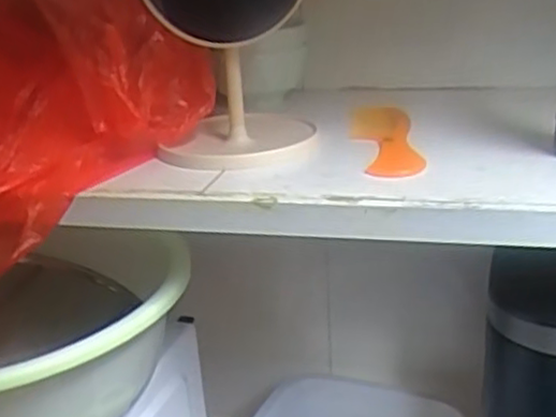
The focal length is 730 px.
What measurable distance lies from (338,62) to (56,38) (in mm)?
220

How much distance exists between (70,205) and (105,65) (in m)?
0.10

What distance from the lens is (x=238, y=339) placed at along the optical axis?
34.80 inches

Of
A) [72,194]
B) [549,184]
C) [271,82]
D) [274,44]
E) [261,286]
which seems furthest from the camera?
[261,286]

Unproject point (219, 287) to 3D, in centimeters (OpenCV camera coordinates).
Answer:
(-6.7, 9.0, 83.0)

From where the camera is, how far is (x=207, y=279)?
0.82 meters

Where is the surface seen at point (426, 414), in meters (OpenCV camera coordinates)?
(0.166, 0.230, 0.826)

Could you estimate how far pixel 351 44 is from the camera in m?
0.55

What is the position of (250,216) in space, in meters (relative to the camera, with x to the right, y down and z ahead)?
(-0.018, 0.005, 0.484)

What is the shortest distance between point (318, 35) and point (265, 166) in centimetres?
10.7

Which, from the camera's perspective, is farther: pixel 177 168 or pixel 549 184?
pixel 177 168

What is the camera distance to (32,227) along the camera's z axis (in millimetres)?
527

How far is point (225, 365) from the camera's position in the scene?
36.16 inches

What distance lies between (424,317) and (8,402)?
1.507ft

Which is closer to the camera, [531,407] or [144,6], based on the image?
[144,6]

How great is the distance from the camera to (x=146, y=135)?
57.4cm

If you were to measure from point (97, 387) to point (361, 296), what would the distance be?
34.0cm

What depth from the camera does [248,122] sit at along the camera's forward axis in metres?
0.62

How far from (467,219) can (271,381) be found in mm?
547

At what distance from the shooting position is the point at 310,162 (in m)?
0.52

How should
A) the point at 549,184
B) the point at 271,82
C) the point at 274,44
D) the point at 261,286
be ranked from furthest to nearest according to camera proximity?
the point at 261,286
the point at 271,82
the point at 274,44
the point at 549,184

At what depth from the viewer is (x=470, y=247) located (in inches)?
17.69

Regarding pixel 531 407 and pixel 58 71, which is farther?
pixel 531 407
